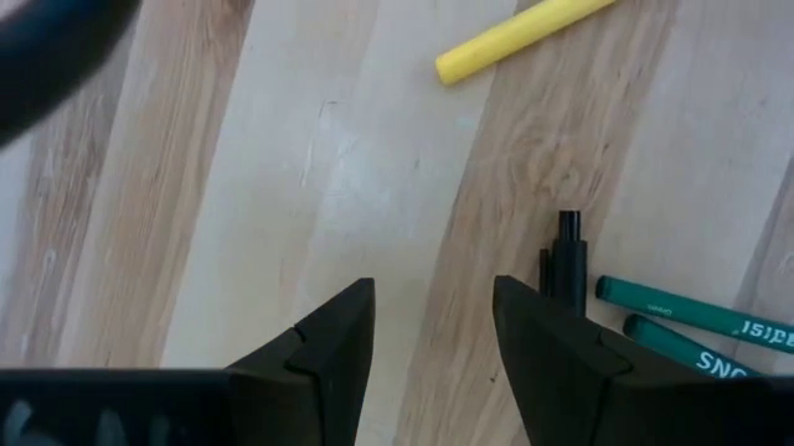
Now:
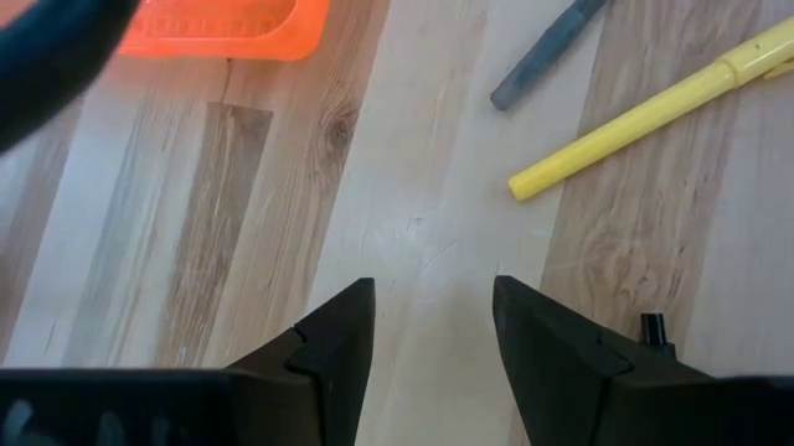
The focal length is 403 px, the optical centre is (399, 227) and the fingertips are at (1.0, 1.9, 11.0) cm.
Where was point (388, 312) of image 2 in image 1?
[298, 209]
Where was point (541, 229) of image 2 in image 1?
[467, 119]
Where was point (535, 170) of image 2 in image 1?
[466, 49]
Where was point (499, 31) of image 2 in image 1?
out of view
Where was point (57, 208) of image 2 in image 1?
out of view
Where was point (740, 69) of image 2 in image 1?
out of view
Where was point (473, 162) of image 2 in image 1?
[398, 37]
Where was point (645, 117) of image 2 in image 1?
out of view
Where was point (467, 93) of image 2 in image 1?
out of view
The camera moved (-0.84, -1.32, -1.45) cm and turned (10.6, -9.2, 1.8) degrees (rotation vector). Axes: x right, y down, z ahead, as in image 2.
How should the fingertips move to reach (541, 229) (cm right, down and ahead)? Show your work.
Match in image 1: (467, 119)
Lens distortion: small
Without the rotation = (467, 119) rotated by (-10.6, 9.2, -1.8) degrees = (530, 190)
Disparity in y = 190 - 229 = -39 px
Pixels from centre = 190 - 227 = -37 px
Depth = (focal length * move down - pixels from centre * move ahead) / disparity = (403 * (-1.32) - (-37) * (-1.45)) / (-39) = (-531.96 - 53.65) / (-39) = -585.61 / (-39) = 15.0 cm
Right of the camera = (x - centre x) * depth / focal length = (541 - 399) * 15.0 / 403 = 5.3 cm
Down from the camera = (y - centre y) * depth / focal length = (229 - 227) * 15.0 / 403 = 0.1 cm
From the fingertips = (right, down, depth) - fingertips = (5.3, 0.1, 15.0) - (1.0, 1.9, 11.0) = (4.3, -1.8, 4.0) cm
Is that point where the fingertips would close? no
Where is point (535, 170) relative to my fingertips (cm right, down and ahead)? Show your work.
Match in image 1: (466, 49)
Lens distortion: small
Without the rotation = (466, 49) rotated by (-10.6, 9.2, -1.8) degrees = (524, 125)
Disparity in y = 125 - 170 = -45 px
Pixels from centre = 125 - 227 = -102 px
Depth = (focal length * move down - pixels from centre * move ahead) / disparity = (403 * (-1.32) - (-102) * (-1.45)) / (-45) = (-531.96 - 147.9) / (-45) = -679.86 / (-45) = 15.1 cm
Right of the camera = (x - centre x) * depth / focal length = (535 - 399) * 15.1 / 403 = 5.1 cm
Down from the camera = (y - centre y) * depth / focal length = (170 - 227) * 15.1 / 403 = -2.1 cm
From the fingertips = (right, down, depth) - fingertips = (5.1, -2.1, 15.1) - (1.0, 1.9, 11.0) = (4.1, -4.0, 4.1) cm
Is that point where the fingertips would close? no
